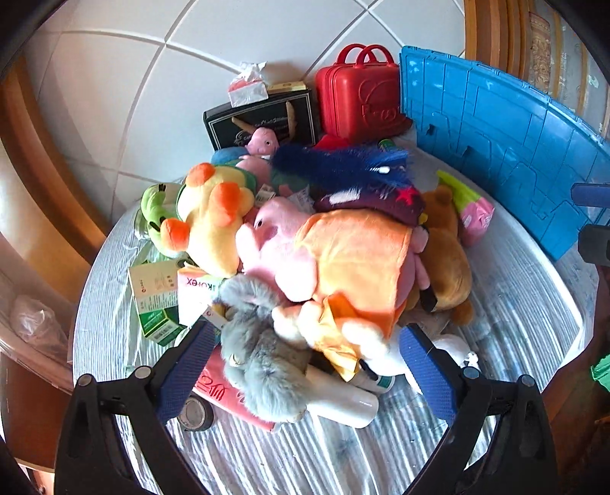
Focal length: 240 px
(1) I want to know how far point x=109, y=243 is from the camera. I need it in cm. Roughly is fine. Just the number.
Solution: 51
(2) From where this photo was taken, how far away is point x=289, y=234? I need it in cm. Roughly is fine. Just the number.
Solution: 22
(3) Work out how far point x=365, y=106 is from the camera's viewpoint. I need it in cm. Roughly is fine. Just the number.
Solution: 47
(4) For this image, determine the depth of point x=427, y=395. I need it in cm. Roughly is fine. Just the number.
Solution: 7
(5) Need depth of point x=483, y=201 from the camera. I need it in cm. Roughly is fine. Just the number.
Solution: 24
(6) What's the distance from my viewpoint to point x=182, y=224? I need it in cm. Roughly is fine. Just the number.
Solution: 24
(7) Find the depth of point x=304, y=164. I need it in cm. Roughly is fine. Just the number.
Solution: 30
